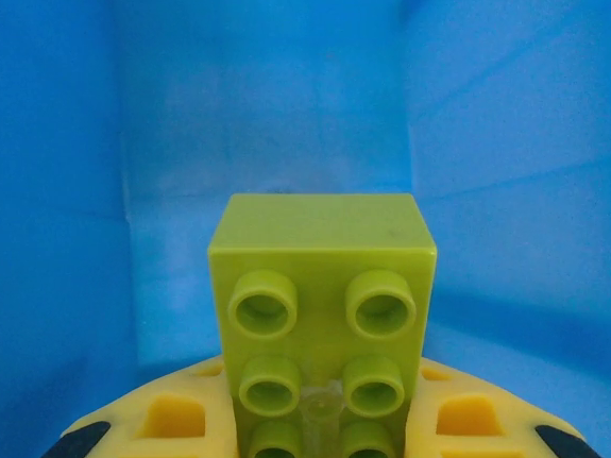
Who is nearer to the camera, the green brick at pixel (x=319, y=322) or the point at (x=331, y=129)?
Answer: the green brick at pixel (x=319, y=322)
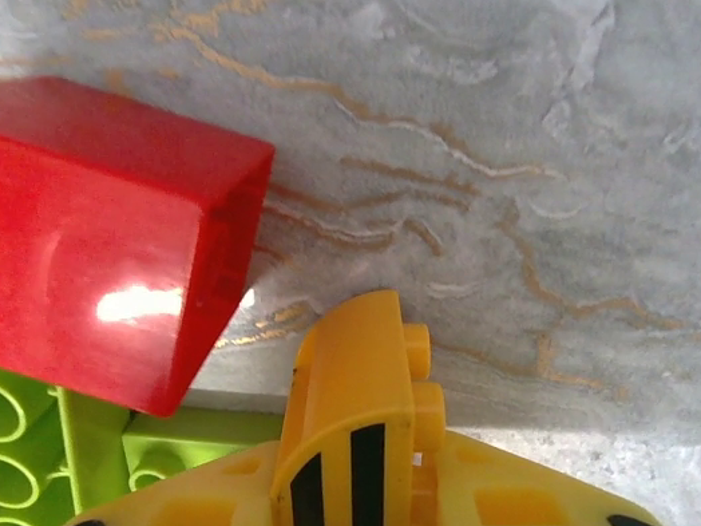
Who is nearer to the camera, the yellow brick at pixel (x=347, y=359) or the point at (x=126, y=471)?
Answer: the yellow brick at pixel (x=347, y=359)
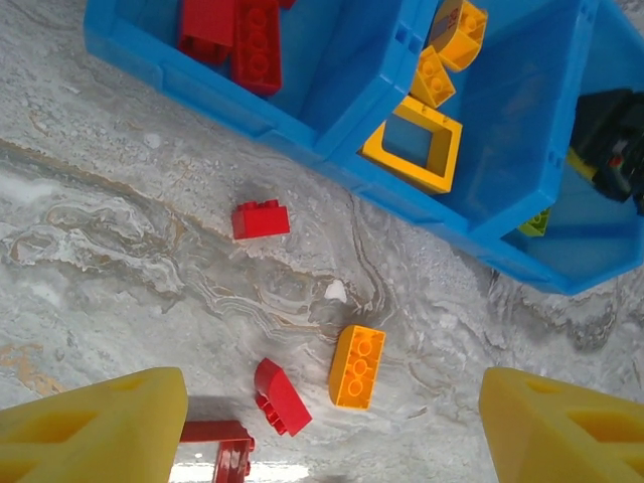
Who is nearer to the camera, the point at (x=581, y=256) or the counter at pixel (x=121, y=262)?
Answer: the counter at pixel (x=121, y=262)
